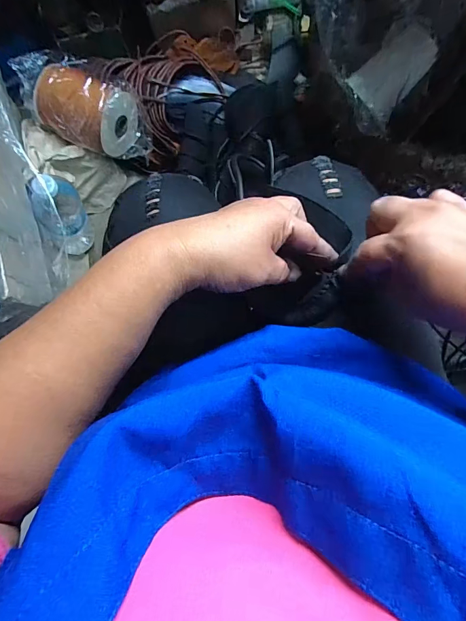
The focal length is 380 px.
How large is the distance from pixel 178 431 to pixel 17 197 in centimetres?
52.8

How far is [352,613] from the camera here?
13.1 centimetres

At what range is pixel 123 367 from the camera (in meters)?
0.241

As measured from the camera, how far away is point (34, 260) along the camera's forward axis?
54.3cm

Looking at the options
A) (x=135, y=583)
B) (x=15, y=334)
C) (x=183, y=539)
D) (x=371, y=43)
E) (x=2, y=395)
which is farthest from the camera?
(x=371, y=43)

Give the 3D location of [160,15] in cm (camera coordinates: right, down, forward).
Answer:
(-13.7, -55.9, 71.9)

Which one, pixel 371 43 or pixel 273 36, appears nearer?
pixel 371 43

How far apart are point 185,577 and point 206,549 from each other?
14 millimetres

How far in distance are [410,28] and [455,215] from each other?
0.339m

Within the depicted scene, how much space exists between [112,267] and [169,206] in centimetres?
13.7

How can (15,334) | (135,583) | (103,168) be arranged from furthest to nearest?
(103,168) → (15,334) → (135,583)

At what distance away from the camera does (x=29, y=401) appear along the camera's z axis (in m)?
0.200

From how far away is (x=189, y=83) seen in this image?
74.4 cm

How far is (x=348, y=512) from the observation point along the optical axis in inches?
5.45

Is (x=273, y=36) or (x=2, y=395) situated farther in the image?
(x=273, y=36)

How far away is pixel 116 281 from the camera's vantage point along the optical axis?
221mm

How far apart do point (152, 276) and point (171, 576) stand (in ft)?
0.492

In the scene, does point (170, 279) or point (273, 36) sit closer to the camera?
point (170, 279)

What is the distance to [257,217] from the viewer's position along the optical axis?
0.256 meters

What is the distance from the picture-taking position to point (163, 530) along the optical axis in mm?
160

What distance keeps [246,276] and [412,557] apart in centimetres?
17.6

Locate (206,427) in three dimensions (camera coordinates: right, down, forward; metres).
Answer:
(-0.011, 0.050, 0.162)

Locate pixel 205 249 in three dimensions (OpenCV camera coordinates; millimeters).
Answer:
(-17, -38, 239)
